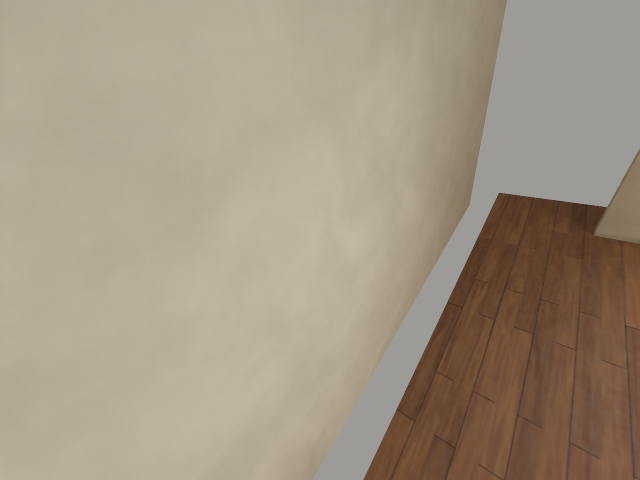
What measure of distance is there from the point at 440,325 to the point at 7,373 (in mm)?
2304

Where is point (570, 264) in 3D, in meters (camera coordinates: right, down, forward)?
(2.235, 0.219, 2.347)

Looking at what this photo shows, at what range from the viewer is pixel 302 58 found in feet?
2.248

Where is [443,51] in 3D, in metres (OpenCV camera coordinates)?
(0.655, -1.000, 1.396)

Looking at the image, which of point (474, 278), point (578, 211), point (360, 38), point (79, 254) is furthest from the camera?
point (578, 211)

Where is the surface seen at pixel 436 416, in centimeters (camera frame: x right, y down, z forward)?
(73.3, 111.1, 165.6)

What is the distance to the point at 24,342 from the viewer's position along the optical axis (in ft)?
1.344

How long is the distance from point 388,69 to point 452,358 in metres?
1.895

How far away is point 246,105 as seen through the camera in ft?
1.959

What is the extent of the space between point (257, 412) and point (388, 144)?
1197mm

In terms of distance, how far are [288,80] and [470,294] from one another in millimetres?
2318

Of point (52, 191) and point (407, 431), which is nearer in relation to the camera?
point (52, 191)

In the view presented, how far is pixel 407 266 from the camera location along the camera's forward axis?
190.8 centimetres

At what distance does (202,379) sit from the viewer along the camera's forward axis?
0.704 metres

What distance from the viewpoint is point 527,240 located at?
2.664m

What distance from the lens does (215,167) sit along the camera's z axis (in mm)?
578

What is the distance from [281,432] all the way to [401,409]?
3.193 feet

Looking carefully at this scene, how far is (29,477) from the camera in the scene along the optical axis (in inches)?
18.13

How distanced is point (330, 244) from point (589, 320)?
2.226 m

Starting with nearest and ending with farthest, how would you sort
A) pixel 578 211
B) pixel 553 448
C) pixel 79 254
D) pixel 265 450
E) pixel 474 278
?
1. pixel 79 254
2. pixel 265 450
3. pixel 553 448
4. pixel 474 278
5. pixel 578 211

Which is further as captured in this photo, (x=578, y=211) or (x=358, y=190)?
(x=578, y=211)

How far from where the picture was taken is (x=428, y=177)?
1751 mm

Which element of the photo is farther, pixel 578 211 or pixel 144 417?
pixel 578 211
